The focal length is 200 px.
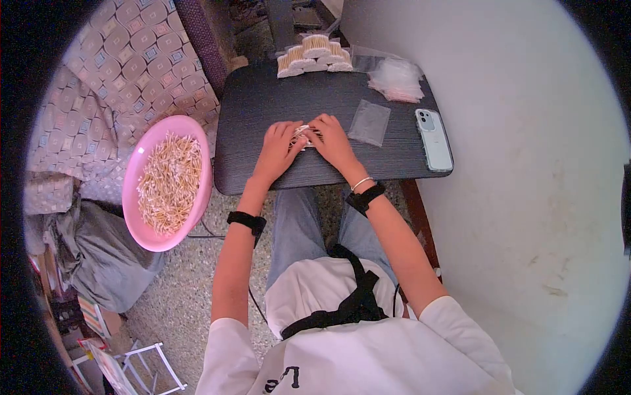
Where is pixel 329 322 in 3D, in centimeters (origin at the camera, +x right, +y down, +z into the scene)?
(-0.2, 21.7, 34.2)

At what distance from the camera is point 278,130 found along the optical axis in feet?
1.230

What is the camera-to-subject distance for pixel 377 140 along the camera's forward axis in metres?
0.422

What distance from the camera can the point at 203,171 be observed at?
35.8cm

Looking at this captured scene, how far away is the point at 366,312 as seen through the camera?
1.140ft

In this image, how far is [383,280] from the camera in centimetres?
42.4

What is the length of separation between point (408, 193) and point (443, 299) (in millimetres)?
681

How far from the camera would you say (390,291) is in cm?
42.1

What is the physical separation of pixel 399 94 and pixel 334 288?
0.491 meters

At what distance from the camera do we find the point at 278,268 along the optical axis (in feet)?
1.613

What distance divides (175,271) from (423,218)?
49.92 inches

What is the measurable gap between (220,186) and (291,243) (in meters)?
0.238

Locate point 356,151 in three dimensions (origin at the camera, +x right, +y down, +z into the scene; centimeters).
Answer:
(5.6, -12.3, 41.7)

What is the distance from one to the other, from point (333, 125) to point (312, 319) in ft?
1.270

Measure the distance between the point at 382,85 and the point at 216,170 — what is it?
0.479 m

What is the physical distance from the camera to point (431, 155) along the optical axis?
0.423 metres

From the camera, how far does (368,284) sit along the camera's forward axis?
15.98 inches

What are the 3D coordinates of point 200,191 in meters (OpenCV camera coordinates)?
(-0.268, -0.037, 0.353)
